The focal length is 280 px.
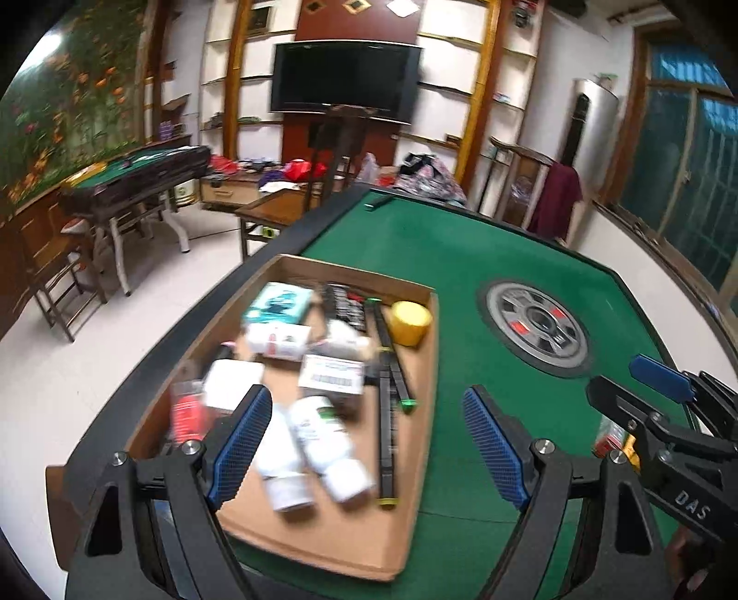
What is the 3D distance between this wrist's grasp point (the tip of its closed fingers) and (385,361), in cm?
12.9

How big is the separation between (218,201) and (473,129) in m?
2.25

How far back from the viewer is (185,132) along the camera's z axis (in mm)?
2172

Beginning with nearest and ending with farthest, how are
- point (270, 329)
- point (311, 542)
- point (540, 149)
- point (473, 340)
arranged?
point (311, 542) → point (270, 329) → point (473, 340) → point (540, 149)

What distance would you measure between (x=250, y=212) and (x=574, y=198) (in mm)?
1551

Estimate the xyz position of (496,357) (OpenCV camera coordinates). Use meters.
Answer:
(0.156, 0.056, 0.315)

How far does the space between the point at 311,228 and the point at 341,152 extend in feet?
2.39

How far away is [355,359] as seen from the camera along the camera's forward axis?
249mm

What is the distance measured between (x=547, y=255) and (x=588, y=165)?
60.72 inches

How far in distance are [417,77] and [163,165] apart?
179.0cm

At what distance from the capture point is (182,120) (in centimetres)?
208.0

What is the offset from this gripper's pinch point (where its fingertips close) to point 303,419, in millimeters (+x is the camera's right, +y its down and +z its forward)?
(-45, 42, 57)

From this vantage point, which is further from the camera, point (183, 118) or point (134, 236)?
point (183, 118)

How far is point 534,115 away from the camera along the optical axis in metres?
1.47

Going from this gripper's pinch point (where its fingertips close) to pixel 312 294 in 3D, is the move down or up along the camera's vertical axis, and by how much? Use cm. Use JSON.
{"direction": "up", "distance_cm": 5.6}

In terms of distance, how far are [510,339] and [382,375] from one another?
0.20m

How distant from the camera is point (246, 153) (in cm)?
232.3

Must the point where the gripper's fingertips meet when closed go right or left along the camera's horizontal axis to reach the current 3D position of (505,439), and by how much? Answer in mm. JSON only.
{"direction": "right", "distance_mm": 43}

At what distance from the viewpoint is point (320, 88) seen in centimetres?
172.1

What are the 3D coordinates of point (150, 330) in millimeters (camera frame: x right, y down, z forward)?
(-1117, 100, 1144)

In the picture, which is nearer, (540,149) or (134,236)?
(540,149)

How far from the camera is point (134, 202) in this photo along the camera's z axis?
1002 millimetres

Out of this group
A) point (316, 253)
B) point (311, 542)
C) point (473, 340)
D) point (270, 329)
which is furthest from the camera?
point (316, 253)

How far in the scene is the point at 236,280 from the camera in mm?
353

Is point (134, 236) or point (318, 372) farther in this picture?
point (134, 236)

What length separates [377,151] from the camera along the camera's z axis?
2.08 meters

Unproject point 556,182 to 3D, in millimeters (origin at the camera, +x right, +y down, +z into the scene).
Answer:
(884, -604, 1016)
